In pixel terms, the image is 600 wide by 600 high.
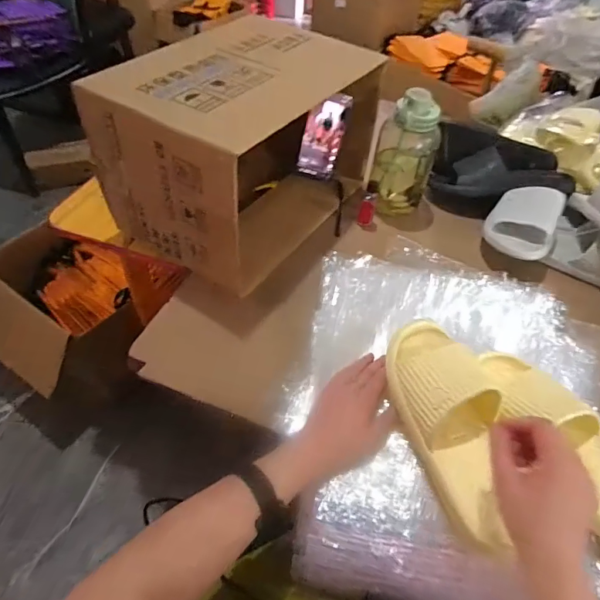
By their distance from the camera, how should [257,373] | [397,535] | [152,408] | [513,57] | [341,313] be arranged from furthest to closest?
[513,57] > [152,408] > [257,373] > [341,313] > [397,535]

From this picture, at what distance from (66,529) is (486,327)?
3.622ft

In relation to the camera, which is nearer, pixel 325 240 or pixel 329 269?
pixel 329 269

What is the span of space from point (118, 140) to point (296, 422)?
1.509 feet

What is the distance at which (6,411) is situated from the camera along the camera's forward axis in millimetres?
1250

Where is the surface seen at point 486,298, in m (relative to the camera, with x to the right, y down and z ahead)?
(0.281, -0.003, 0.645)

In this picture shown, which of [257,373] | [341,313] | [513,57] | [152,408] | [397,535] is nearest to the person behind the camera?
[397,535]

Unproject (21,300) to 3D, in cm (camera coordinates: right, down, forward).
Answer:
(-86.7, 0.2, 137.5)

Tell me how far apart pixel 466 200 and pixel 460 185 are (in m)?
0.033

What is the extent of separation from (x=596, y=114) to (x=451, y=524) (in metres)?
0.948

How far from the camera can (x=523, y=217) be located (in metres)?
0.758

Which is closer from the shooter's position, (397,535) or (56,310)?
(397,535)

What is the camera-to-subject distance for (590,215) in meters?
0.755

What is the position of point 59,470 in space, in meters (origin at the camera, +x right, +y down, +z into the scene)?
(-0.653, 0.463, 1.191)

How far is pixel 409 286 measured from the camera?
65.7 cm

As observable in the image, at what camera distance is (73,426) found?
1209 mm

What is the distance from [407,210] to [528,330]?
1.084 feet

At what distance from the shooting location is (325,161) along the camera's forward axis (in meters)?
0.844

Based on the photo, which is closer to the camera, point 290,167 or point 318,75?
point 318,75

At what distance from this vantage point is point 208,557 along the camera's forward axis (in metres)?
0.391

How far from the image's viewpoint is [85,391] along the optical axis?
1.191m

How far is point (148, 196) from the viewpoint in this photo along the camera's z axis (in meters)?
0.661

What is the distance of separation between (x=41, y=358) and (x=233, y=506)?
4.364 feet
